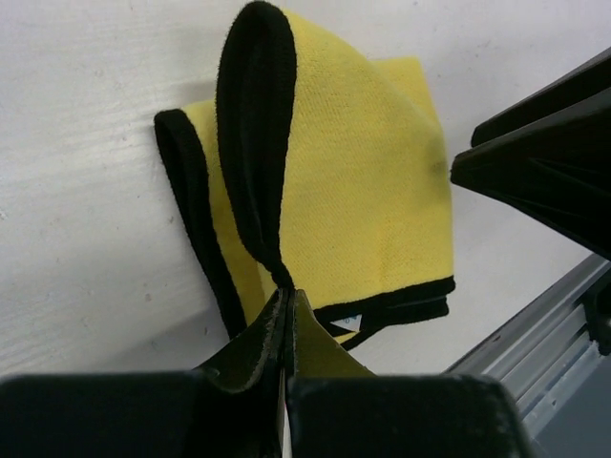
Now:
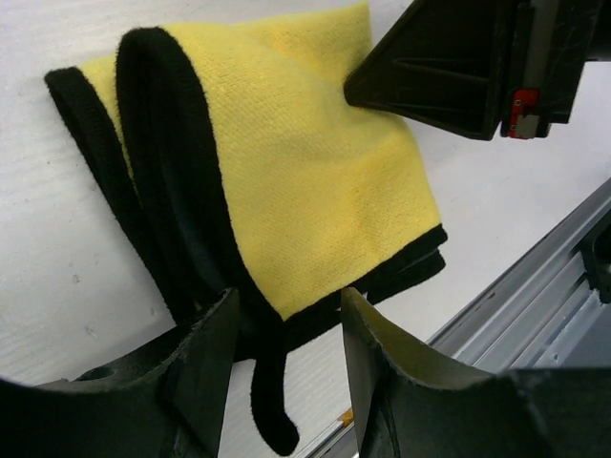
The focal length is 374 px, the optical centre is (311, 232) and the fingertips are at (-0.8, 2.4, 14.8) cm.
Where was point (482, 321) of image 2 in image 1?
[488, 361]
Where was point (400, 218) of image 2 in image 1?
[414, 262]
